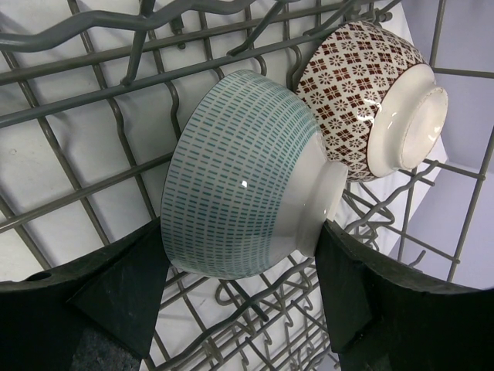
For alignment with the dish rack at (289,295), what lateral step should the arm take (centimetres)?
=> 4.1 right
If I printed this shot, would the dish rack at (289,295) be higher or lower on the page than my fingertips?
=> lower
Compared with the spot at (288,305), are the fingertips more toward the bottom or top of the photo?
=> top
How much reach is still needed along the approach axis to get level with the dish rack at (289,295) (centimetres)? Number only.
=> 2.6
